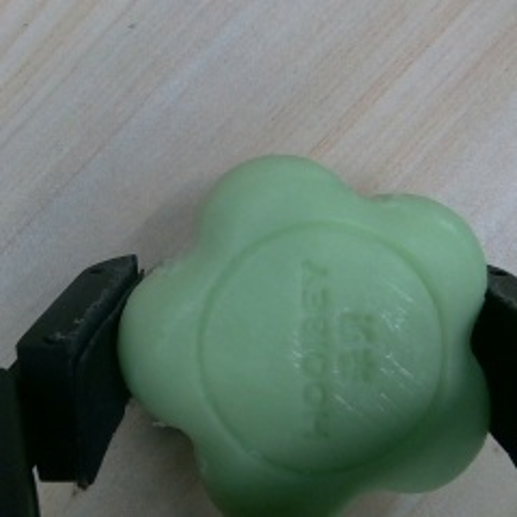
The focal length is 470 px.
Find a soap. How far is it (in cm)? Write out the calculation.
Pixel: (296, 354)
Endpoints: (119, 339), (468, 333)
Apparent size = sqrt((468 - 119)**2 + (339 - 333)**2) = 349 px
Physical size ~ 5.5 cm
Depth = focal length * physical size / apparent size = 470 * 5.5 / 349 = 7.4 cm
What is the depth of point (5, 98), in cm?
10.9
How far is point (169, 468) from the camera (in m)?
0.105
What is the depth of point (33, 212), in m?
0.108
